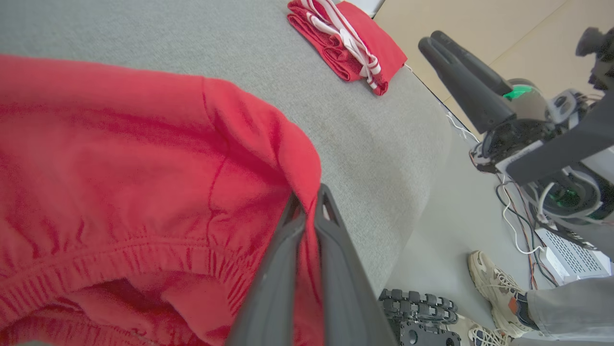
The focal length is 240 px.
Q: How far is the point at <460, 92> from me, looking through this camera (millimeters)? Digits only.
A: 158
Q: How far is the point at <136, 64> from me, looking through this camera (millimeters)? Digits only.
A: 208
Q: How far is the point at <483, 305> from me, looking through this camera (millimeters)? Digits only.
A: 846
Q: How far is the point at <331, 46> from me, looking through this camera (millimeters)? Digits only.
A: 331
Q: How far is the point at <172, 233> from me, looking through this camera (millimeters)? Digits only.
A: 146
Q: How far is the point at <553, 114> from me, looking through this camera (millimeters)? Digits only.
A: 131
